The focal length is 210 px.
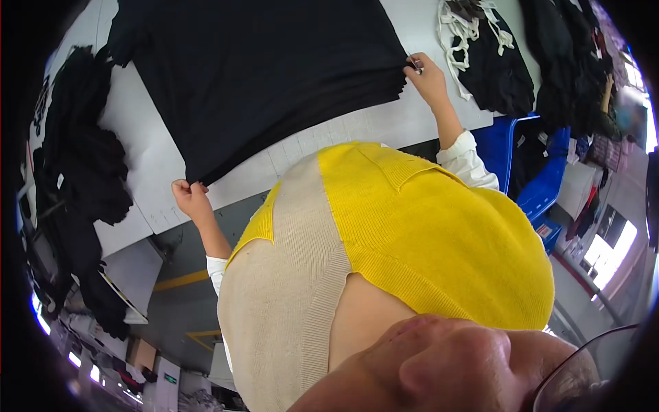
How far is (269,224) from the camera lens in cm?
22.4

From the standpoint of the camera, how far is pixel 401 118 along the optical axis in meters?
0.49

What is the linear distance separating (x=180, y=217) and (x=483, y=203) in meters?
0.69

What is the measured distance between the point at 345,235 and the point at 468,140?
1.044ft

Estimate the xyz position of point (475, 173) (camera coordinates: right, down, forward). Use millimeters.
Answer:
(247, -48, 330)

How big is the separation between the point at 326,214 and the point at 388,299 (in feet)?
0.35

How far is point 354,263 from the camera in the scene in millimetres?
176

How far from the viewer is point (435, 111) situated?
14.09 inches

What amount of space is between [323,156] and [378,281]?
8.12 inches

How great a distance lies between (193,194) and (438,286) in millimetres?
404

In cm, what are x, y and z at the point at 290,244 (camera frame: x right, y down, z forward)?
(-5.1, 4.5, 20.7)

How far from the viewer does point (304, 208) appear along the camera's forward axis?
22.9 cm

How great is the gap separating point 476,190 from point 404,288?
13.1cm

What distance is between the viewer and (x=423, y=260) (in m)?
0.17

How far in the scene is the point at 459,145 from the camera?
0.34 meters

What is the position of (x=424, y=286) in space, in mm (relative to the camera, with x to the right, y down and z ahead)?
(67, 69, 150)

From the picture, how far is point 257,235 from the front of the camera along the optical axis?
220 millimetres

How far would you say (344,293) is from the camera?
0.16 meters
